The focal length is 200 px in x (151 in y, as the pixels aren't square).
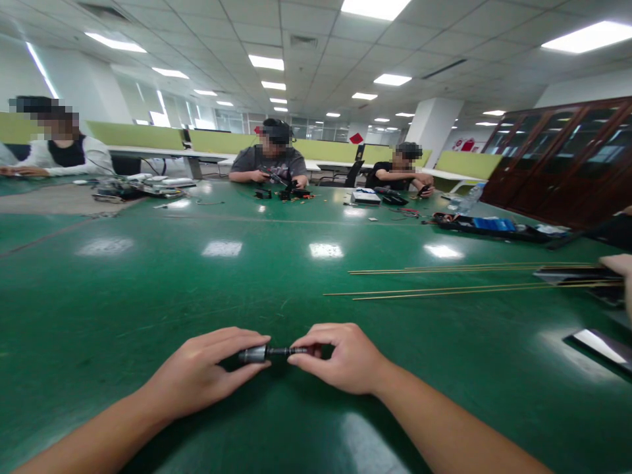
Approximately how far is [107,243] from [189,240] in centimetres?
22.3

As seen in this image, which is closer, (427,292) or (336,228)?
(427,292)

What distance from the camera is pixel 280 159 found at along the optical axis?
5.045 ft

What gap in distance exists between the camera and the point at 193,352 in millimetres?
217

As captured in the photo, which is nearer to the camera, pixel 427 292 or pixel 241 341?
pixel 241 341

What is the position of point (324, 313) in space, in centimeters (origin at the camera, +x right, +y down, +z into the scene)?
(1.8, 20.0, 40.3)

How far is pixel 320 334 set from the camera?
0.878 feet

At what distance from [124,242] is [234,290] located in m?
0.44

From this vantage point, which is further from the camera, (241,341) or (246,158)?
(246,158)

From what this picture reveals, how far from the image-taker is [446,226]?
3.011 feet

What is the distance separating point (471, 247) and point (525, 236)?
0.33 metres

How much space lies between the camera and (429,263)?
61.5cm

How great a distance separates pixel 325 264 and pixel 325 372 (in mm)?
347

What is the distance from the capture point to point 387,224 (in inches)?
35.54

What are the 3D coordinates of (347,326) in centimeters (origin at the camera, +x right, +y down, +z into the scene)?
(4.2, 15.8, 27.0)

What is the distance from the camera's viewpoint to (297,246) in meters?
0.65

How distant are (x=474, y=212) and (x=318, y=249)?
3.307 feet

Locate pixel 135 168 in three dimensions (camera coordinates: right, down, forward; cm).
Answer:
(-233.0, -118.0, 264.2)

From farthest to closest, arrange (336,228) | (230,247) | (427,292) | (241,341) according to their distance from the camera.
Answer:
1. (336,228)
2. (230,247)
3. (427,292)
4. (241,341)

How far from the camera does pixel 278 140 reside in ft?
4.88

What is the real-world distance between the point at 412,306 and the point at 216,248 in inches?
21.34

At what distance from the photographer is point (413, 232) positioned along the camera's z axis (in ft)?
2.75

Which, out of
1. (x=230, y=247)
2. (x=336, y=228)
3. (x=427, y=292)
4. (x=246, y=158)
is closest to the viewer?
(x=427, y=292)
